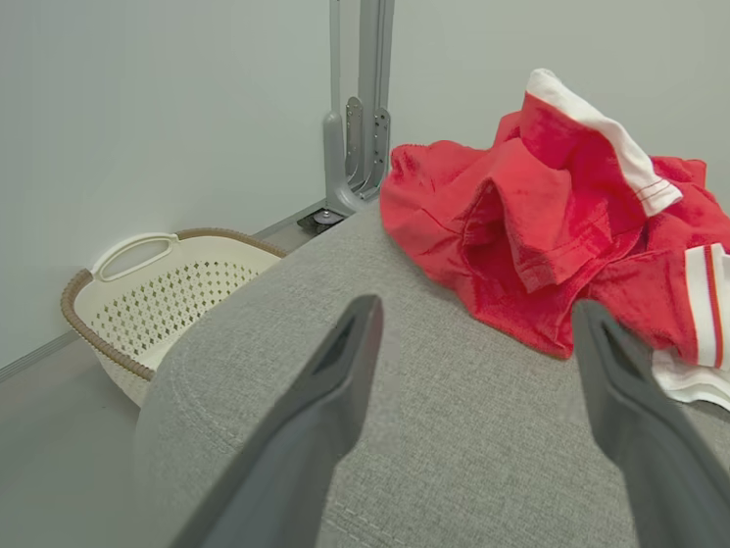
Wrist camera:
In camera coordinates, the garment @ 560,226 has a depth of 23 centimeters.
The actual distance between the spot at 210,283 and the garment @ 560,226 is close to 60 centimeters.
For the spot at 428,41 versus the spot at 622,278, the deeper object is the spot at 428,41.
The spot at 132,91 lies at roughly 58 centimeters from the camera.
